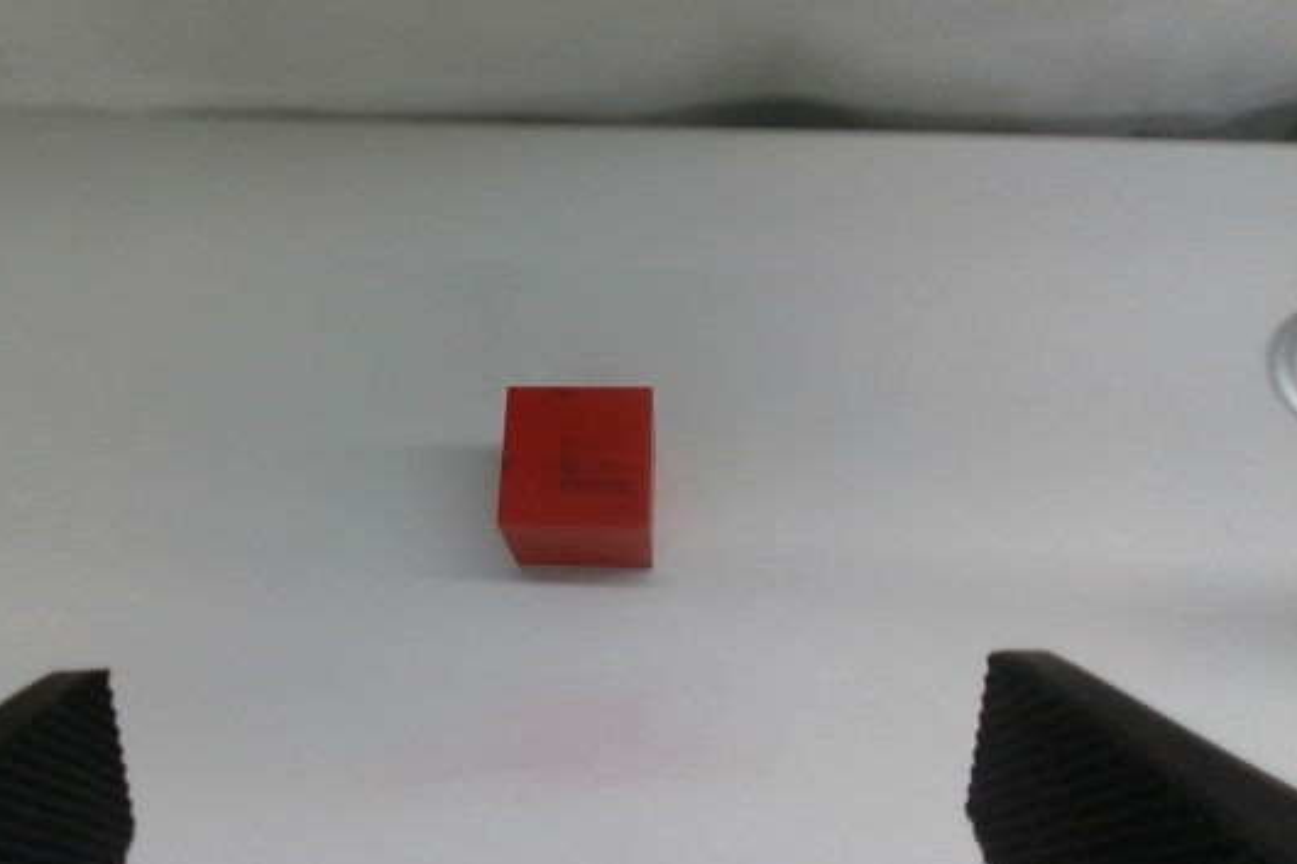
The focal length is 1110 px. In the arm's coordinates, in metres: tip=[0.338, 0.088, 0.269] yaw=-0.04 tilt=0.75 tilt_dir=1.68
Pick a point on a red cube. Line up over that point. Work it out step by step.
Red cube: at (581, 478)
Going straight down, the gripper lands at: (650, 843)
Gap right in the image: about -0.018 m
Gap up in the image: about 0.111 m
Image right, in the arm's axes = (cos(yaw), sin(yaw)) = (cos(-0.04), sin(-0.04)) = (0.999, -0.040)
Image up, in the arm's axes = (-sin(yaw), cos(yaw)) = (0.040, 0.999)
Move = gap right * image right + gap up * image up = -0.018 * (0.999, -0.040) + 0.111 * (0.040, 0.999) = (-0.014, 0.112) m
New position = tip + move = (0.338, 0.088) + (-0.014, 0.112) = (0.324, 0.200) m
Distance to move = sqrt((-0.014)^2 + 0.112^2) = 0.113 m
Lined up before the move (within 0.02 m)? 0.113 >= 0.02, so no
